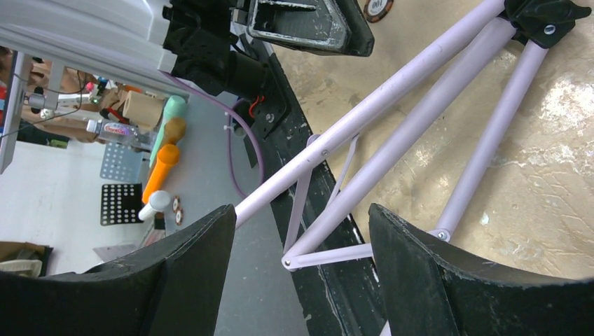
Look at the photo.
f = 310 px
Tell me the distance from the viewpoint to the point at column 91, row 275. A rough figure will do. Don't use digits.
Sixty-two millimetres

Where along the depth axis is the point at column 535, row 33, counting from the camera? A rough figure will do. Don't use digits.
One hundred ninety-five millimetres

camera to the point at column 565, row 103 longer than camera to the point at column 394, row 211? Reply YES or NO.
NO

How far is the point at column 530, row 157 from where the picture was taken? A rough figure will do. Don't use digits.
Two hundred twelve millimetres

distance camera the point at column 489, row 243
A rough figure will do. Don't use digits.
Two hundred twenty-four millimetres

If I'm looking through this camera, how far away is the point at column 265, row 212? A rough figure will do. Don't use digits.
Four hundred thirty-six millimetres

